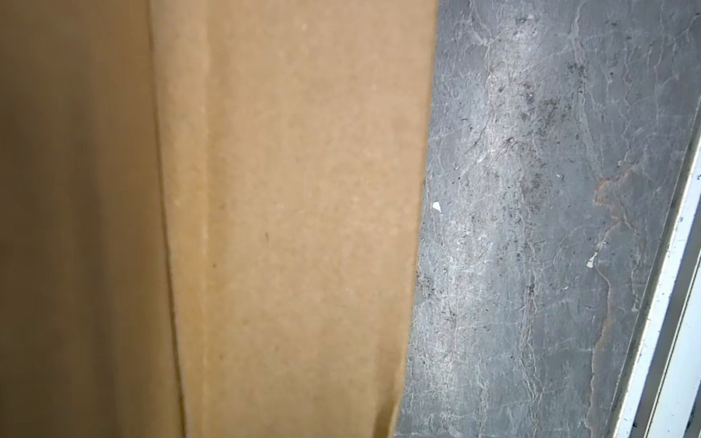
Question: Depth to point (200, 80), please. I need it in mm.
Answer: 61

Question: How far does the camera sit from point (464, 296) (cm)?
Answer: 24.5

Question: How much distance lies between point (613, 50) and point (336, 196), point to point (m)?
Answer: 0.239

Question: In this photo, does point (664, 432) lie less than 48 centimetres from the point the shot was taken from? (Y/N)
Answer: Y

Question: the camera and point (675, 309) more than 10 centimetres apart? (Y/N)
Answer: Y

